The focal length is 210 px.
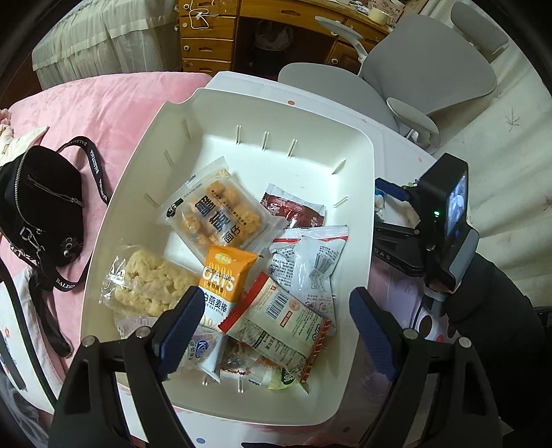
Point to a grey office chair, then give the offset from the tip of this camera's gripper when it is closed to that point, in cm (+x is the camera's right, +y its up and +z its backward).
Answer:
[414,79], offset (48.3, 56.9, -33.5)

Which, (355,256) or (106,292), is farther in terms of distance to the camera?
(355,256)

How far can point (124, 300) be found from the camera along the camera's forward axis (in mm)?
145

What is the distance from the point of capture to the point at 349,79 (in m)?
0.68

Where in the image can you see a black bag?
(41,210)

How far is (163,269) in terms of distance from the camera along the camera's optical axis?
17.2cm

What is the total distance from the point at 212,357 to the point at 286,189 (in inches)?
8.45

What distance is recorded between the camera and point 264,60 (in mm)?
1113

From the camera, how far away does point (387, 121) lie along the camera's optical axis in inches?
25.58

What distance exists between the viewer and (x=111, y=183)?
0.35 m

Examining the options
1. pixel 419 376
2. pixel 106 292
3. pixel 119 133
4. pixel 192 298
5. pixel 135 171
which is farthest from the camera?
pixel 119 133

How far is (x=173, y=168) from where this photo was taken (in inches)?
9.80

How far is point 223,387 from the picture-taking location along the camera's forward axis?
0.580 feet

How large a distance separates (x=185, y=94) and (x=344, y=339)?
60.7 centimetres

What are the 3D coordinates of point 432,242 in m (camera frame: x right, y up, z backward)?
(0.147, -0.008, -0.159)

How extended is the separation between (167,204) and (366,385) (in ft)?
1.16

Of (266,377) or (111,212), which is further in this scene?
(266,377)

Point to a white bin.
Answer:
(359,220)

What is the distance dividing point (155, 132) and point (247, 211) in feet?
0.45

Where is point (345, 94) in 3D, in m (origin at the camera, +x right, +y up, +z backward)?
(0.267, 0.527, -0.644)
